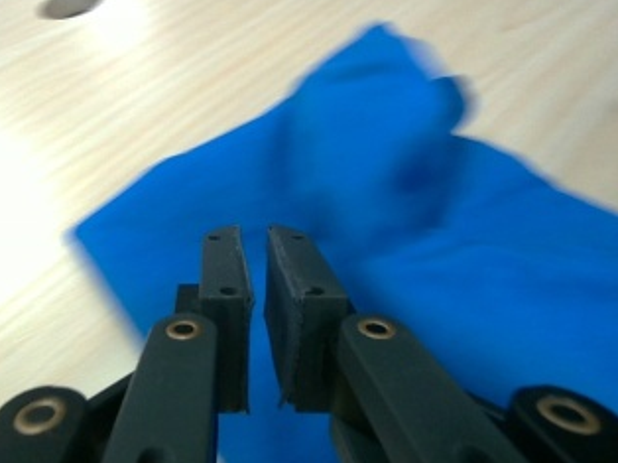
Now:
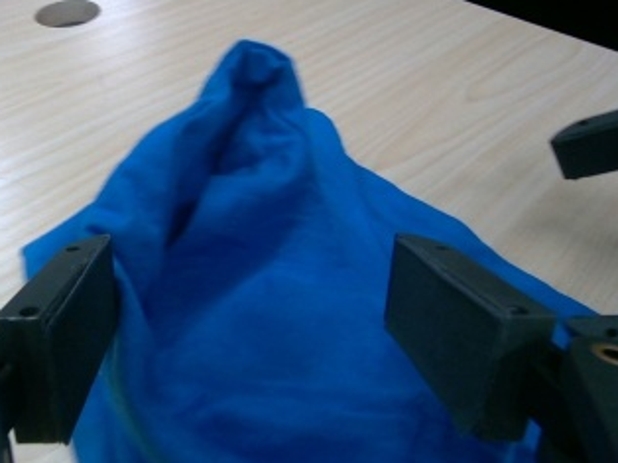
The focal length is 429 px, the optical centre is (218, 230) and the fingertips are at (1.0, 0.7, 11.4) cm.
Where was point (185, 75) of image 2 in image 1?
[197, 50]
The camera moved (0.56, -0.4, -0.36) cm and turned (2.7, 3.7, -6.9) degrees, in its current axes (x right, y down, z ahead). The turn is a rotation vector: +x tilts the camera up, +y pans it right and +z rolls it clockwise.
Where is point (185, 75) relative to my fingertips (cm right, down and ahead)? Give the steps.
In image 1: (197, 50)
Lens distortion: small, but the point shifts too little to triangulate reliably
Estimated depth ≈ 26.8 cm
Right of the camera = (x − centre x) × depth ÷ focal length = (185 − 218) × 26.8 ÷ 429 = -2.1 cm
Down from the camera = (y − centre y) × depth ÷ focal length = (75 − 230) × 26.8 ÷ 429 = -9.7 cm
From the fingertips = (right, down, depth) − fingertips = (-2.1, -9.7, 26.8) − (1.0, 0.7, 11.4) = (-3.1, -10.4, 15.4) cm
Would closing now pinch that exact spot? no
